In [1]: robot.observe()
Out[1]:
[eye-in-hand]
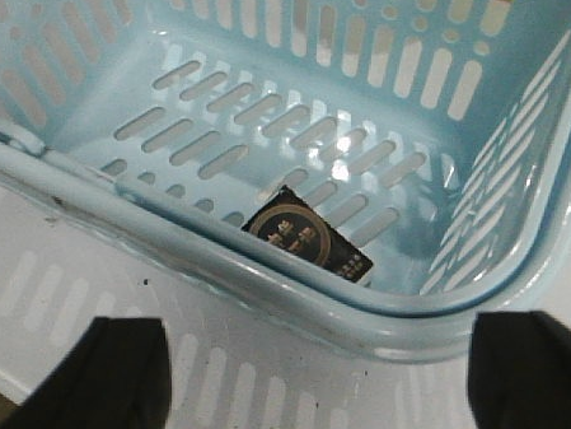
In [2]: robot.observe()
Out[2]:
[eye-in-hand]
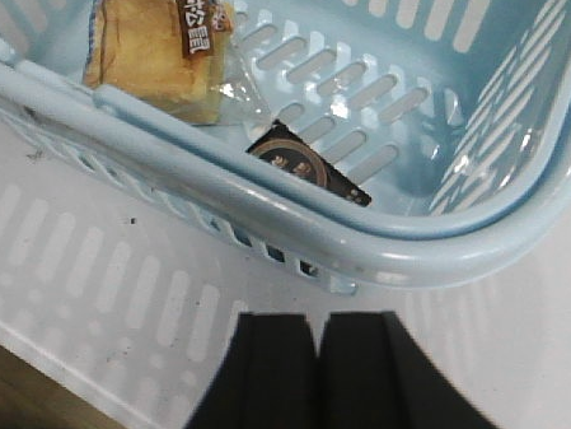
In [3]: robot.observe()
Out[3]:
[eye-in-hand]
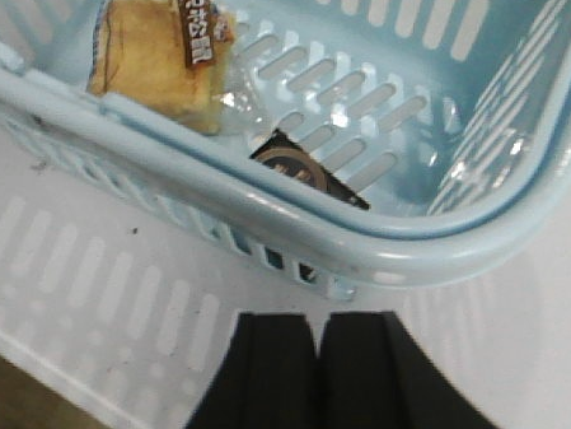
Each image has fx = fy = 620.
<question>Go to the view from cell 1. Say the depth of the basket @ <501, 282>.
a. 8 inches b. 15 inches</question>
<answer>a</answer>
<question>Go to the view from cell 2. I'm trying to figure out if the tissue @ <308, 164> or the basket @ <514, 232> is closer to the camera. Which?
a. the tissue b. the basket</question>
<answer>b</answer>
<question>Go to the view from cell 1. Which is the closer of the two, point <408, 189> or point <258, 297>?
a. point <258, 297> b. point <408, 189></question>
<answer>a</answer>
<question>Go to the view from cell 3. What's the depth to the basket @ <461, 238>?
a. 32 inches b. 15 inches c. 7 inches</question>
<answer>c</answer>
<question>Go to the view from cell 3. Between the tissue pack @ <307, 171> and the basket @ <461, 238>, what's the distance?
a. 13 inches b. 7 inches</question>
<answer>b</answer>
